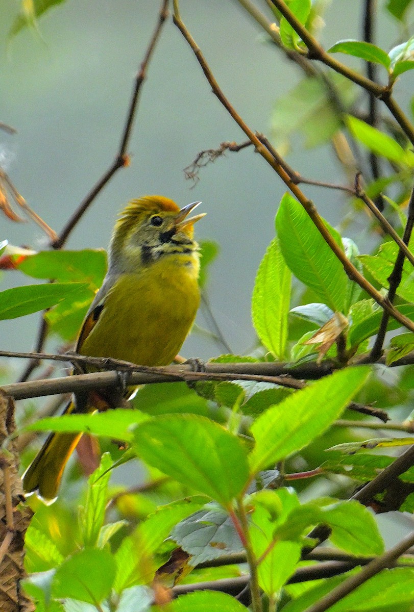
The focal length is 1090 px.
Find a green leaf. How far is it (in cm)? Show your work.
Pixel: (93, 423)
Edges: (24, 428), (147, 418)
Apparent size = √((147 − 24)² + (428 − 418)²) = 123 px
Physical size ≈ 5.1 cm
Distance = focal length × physical size ÷ apparent size = 1090 × 5.1 ÷ 123 = 45.2 cm
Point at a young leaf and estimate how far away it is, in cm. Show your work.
Pixel: (272, 300)
Edges: (273, 354), (275, 238)
Apparent size = √((275 − 273)² + (354 − 238)²) = 116 px
Physical size ≈ 6.2 cm
Distance = focal length × physical size ÷ apparent size = 1090 × 6.2 ÷ 116 = 58.3 cm
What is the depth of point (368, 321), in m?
0.550
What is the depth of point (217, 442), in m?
0.448
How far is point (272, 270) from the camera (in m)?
0.584
